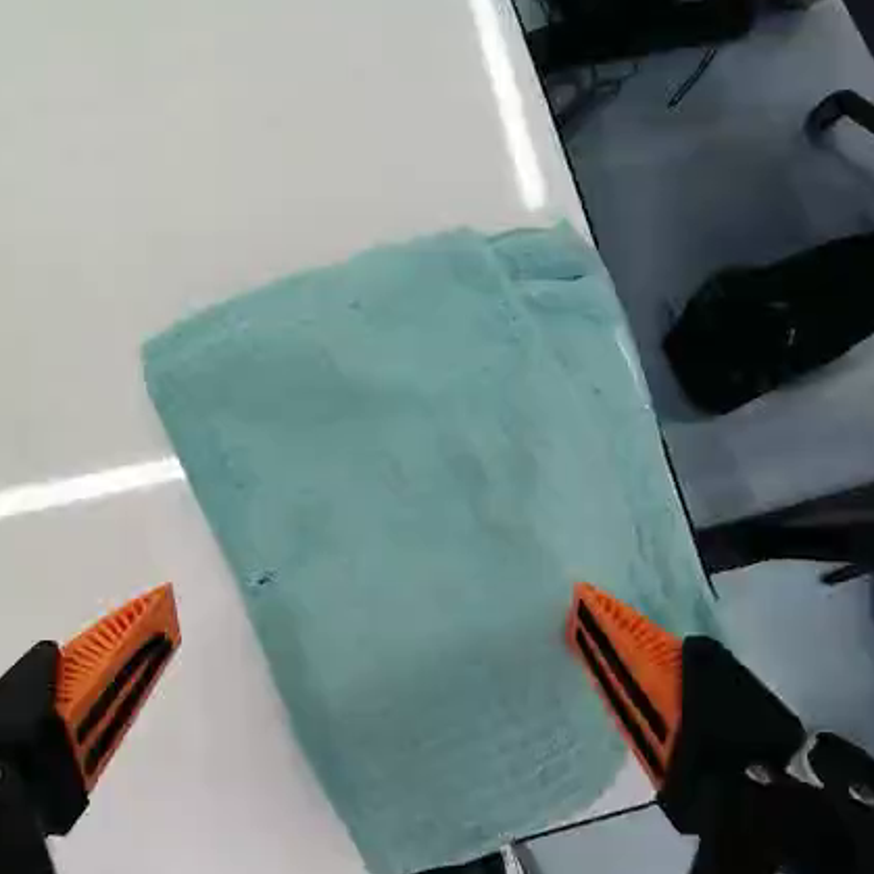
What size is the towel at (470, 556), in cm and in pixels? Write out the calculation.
Real size ≈ 25.1 cm
Edges: (347, 260), (577, 811)
Apparent size = √((577 - 347)² + (811 - 260)²) = 597 px
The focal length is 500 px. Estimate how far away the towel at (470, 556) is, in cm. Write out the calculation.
Depth = focal length × real size / apparent size = 500 × 25.1 / 597 = 21.0 cm
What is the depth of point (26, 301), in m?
0.242
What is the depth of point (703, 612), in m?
0.222
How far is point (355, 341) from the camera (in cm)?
21.3
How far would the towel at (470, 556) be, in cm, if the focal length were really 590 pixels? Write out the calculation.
Depth = focal length × real size / apparent size = 590 × 25.1 / 597 = 24.8 cm
